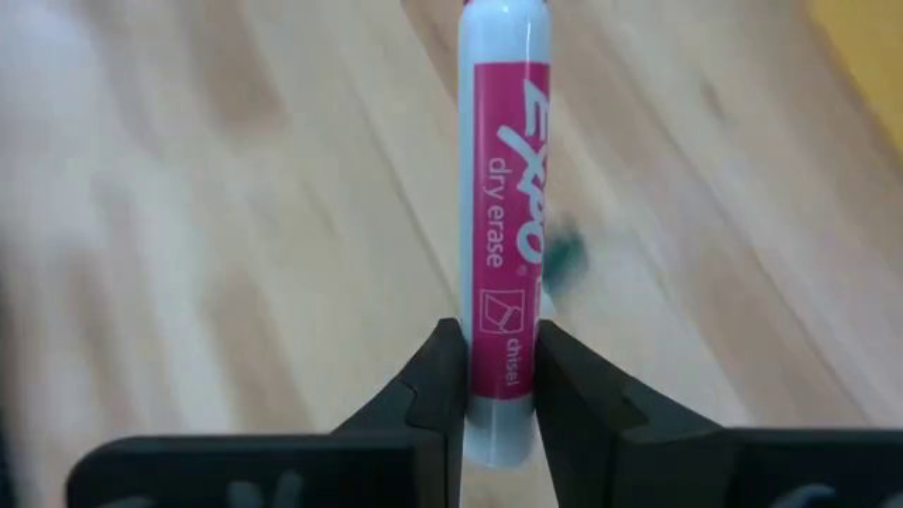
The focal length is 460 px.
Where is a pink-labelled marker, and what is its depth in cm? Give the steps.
Location: (502, 242)
Opposite edges: (460, 232), (543, 234)
Apparent span = √((543 − 460)² + (234 − 232)²) = 83 px
Real span ≈ 1.5 cm
Distance from the camera = focal length × real span ÷ apparent span = 460 × 1.5 ÷ 83 = 8.3 cm
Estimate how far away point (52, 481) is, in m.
0.25
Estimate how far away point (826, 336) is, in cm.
17.6
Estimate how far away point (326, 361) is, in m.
0.22
